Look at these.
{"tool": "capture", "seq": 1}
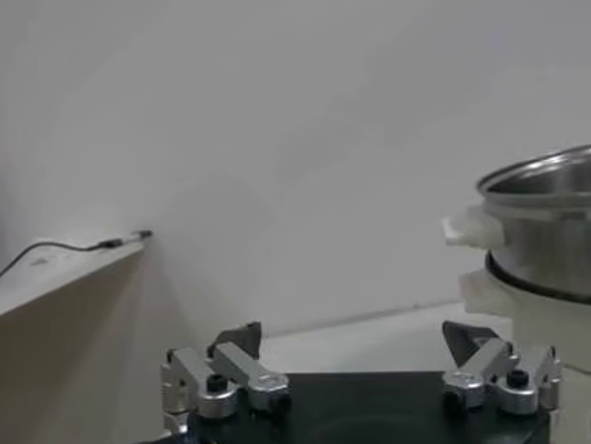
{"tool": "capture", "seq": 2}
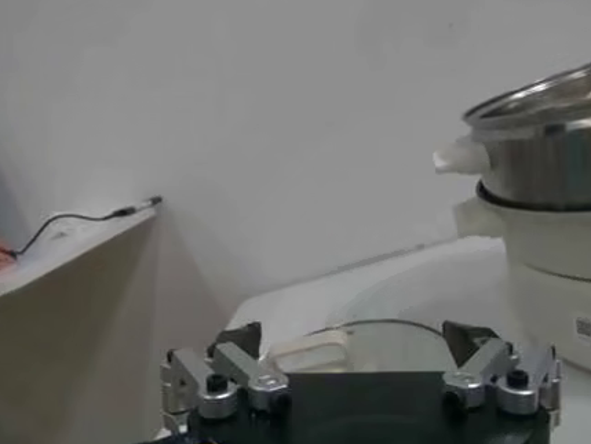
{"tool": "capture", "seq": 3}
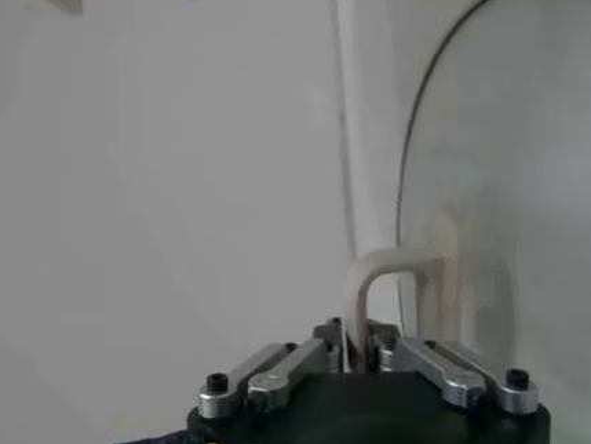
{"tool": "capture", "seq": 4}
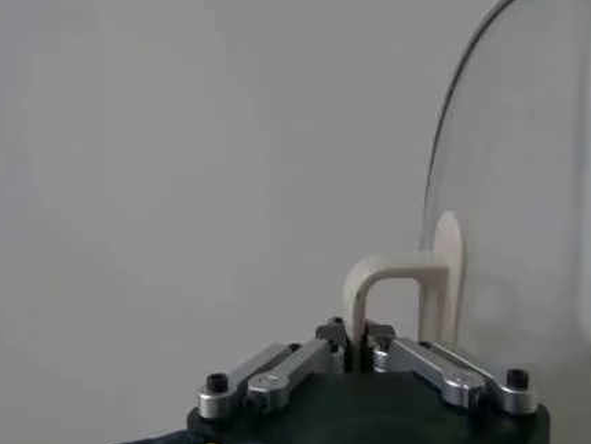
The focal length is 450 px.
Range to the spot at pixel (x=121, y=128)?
About 62.0 cm.

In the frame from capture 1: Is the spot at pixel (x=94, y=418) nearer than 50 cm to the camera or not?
No.

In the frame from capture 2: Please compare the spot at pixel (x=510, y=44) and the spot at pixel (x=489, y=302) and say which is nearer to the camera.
The spot at pixel (x=489, y=302).

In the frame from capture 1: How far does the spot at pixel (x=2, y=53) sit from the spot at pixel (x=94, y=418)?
About 65.3 cm.

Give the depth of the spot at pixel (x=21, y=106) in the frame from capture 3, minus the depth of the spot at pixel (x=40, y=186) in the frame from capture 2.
-35.0 cm.

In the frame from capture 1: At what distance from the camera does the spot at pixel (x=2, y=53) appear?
About 76.5 cm.

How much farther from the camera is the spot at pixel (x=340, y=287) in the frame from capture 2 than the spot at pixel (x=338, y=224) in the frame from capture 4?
9.8 cm.

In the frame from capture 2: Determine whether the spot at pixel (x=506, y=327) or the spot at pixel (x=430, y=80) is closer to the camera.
The spot at pixel (x=506, y=327).

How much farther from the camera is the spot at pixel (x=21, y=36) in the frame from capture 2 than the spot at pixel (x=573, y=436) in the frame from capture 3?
61.5 cm.

